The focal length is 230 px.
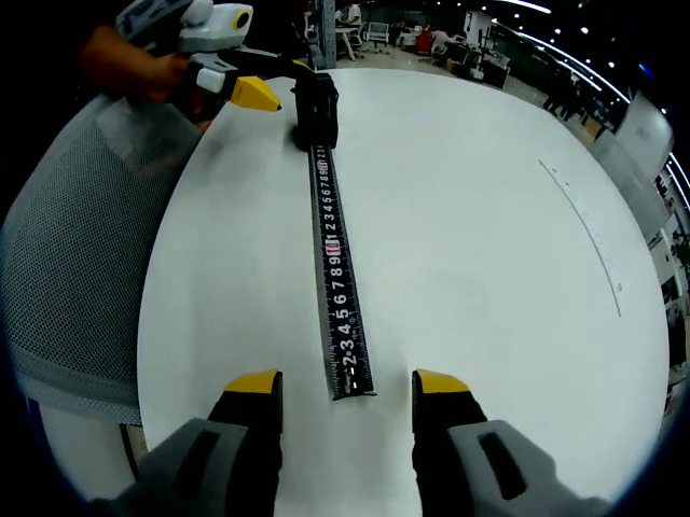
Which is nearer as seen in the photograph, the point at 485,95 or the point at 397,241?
the point at 397,241

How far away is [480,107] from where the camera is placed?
0.358 meters

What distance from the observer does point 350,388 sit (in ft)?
0.395

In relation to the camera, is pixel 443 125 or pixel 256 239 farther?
pixel 443 125

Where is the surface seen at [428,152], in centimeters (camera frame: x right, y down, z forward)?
(9.8, -14.2, 24.6)

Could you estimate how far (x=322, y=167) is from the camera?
8.42 inches

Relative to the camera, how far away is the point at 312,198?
0.202 m

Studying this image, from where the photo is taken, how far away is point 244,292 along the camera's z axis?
0.163 metres

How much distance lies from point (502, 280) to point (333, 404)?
0.555ft

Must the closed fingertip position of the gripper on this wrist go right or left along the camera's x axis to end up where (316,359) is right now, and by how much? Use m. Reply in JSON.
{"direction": "left", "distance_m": 0.026}

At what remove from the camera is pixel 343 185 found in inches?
8.41

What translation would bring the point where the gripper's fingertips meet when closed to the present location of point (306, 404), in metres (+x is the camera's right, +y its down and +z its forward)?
(-0.032, 0.028, 0.002)

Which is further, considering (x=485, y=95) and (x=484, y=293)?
(x=485, y=95)

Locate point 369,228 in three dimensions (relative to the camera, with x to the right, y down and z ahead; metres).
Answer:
(0.017, -0.032, 0.190)

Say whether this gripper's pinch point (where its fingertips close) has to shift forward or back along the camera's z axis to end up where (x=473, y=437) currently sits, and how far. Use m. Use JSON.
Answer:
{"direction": "back", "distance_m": 0.080}

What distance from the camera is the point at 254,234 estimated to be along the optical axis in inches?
7.38

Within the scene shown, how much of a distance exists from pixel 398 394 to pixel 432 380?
5.8 cm

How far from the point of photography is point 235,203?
20.6cm

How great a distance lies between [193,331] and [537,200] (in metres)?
0.410

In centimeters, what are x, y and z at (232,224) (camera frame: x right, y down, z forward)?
(-11.0, -4.0, 19.3)

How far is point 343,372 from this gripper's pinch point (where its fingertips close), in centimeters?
0.7

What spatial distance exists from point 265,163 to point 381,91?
0.986ft

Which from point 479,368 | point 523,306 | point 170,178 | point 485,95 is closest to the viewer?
point 479,368

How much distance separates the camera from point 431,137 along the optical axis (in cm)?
26.5

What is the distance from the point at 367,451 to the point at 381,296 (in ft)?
0.367

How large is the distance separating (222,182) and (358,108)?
9.45 inches

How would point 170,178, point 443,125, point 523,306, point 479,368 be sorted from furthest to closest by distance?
1. point 443,125
2. point 170,178
3. point 523,306
4. point 479,368
